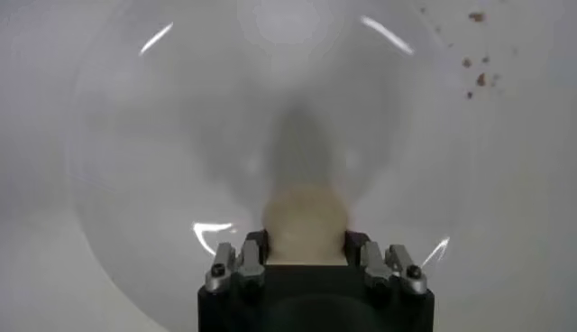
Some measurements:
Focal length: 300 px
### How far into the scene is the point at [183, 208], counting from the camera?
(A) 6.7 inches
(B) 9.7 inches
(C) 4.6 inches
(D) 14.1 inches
B

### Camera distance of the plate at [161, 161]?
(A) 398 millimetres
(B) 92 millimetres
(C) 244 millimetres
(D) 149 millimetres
C

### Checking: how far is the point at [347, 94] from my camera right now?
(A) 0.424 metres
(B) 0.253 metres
B

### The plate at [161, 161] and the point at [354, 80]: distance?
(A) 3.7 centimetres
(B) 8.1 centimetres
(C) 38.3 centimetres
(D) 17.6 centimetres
D

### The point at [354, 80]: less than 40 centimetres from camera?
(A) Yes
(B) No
A

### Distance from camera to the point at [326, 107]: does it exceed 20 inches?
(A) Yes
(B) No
B

